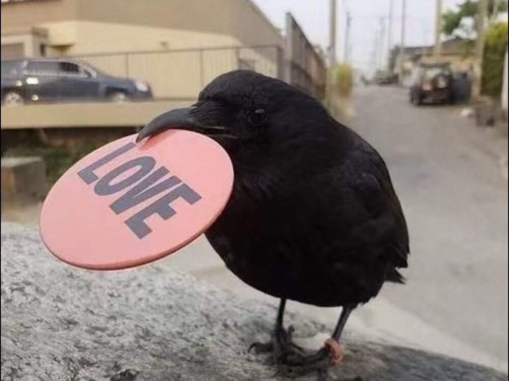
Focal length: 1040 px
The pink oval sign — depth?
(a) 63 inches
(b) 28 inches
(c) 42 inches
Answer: (b)
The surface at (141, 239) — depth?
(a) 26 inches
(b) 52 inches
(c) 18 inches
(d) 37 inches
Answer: (a)
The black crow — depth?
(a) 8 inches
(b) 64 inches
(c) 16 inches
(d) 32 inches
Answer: (d)
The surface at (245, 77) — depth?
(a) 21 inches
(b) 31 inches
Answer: (b)
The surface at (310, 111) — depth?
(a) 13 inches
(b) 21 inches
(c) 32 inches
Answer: (c)
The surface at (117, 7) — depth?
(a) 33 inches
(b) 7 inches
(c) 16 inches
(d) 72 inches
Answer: (a)
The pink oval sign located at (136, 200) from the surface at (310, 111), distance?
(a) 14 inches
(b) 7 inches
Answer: (b)
